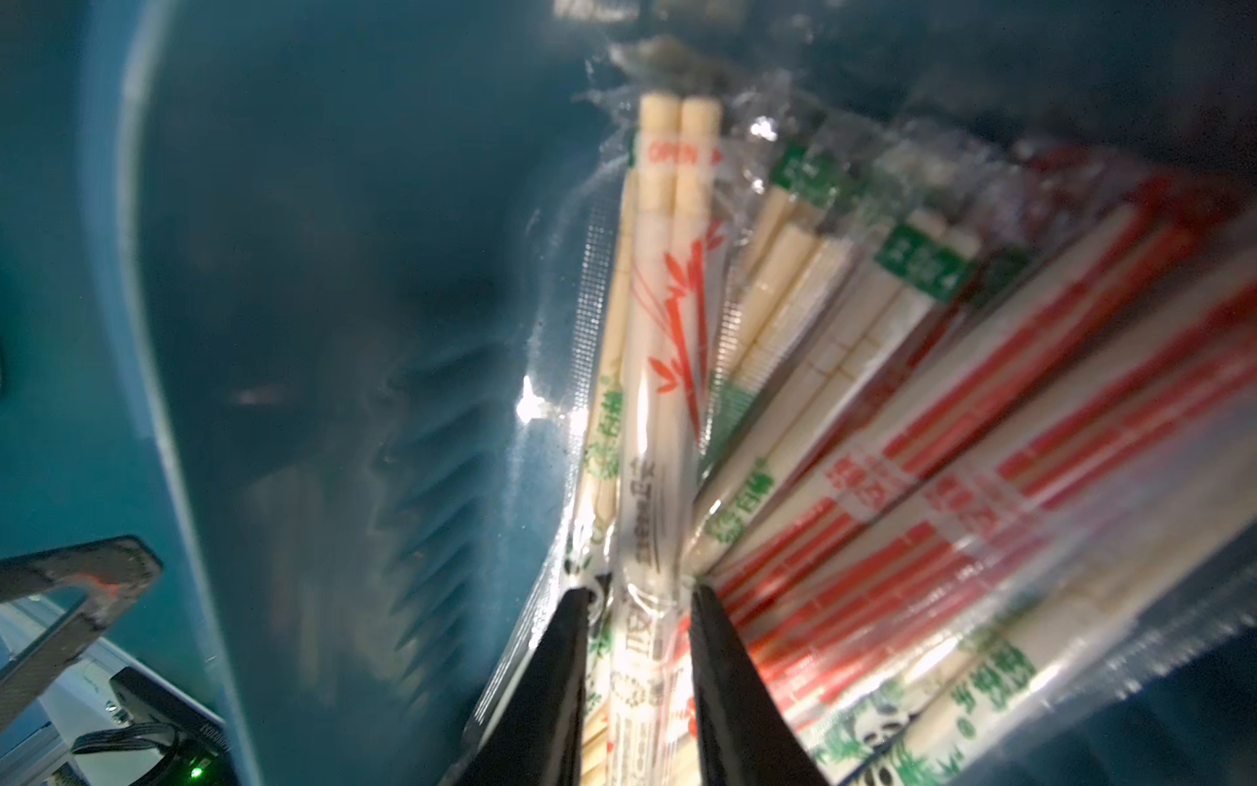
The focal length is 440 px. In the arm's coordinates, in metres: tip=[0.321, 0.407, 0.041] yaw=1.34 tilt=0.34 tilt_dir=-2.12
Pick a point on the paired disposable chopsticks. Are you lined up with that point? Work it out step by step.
Paired disposable chopsticks: at (663, 380)
Going straight down, the gripper lands at: (628, 631)
Offset right in the image ≈ 0.006 m
Offset up in the image ≈ 0.055 m
Image right, in the arm's axes = (cos(yaw), sin(yaw)) = (cos(1.34), sin(1.34)) = (0.229, 0.973)
Image up, in the arm's axes = (-sin(yaw), cos(yaw)) = (-0.973, 0.229)
Move = offset right × image right + offset up × image up = 0.006 × (0.229, 0.973) + 0.055 × (-0.973, 0.229) = (-0.052, 0.018) m
New position = tip + move = (0.321, 0.407) + (-0.052, 0.018) = (0.269, 0.425) m
Length of the move = √((-0.052)² + 0.018²) = 0.055 m
Lined up (within 0.02 m)? 0.055 ≥ 0.02, so no
